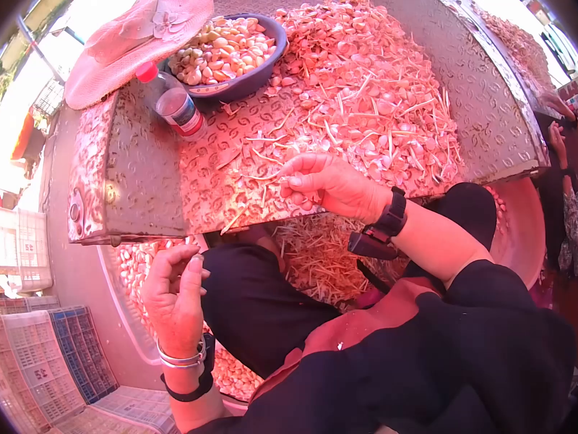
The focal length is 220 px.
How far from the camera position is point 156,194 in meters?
0.335

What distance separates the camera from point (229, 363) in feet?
2.148

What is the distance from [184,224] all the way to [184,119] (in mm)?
208

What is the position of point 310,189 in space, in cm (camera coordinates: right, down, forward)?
(2.7, -3.4, 27.7)

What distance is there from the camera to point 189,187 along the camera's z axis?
1.412 ft

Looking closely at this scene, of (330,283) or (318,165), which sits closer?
(318,165)

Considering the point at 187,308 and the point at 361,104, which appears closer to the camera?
the point at 187,308

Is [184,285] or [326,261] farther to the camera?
[326,261]

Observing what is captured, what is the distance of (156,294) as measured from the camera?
173mm

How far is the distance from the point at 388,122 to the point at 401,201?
222 mm

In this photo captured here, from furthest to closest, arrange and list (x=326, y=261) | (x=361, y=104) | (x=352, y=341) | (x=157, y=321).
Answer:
(x=326, y=261) → (x=361, y=104) → (x=352, y=341) → (x=157, y=321)

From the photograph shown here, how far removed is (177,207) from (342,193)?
32.1cm

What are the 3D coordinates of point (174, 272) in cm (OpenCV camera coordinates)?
(-13.4, 6.4, 23.2)

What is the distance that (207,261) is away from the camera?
33.7 centimetres

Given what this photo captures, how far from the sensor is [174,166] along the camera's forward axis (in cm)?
41.5

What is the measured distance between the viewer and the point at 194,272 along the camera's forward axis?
205 mm

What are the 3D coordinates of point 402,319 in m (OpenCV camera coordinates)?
(0.154, 0.137, 0.251)

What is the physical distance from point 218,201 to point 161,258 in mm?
245

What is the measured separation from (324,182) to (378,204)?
0.076 metres

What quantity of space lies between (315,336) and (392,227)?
186 millimetres

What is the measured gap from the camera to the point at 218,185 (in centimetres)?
42.9

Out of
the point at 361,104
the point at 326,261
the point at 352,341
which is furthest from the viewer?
the point at 326,261

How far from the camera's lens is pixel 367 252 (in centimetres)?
29.5
